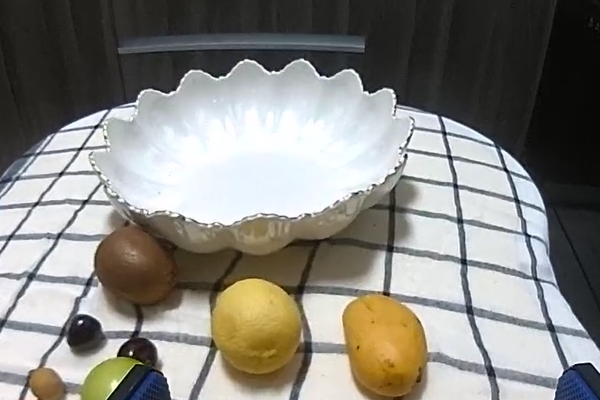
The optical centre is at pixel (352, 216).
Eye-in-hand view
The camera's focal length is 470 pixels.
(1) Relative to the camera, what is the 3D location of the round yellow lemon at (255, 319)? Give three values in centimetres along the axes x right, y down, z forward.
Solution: (-6.0, 5.0, 25.7)
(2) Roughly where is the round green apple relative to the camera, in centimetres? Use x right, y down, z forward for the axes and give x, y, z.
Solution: (-13.9, 7.9, 22.1)
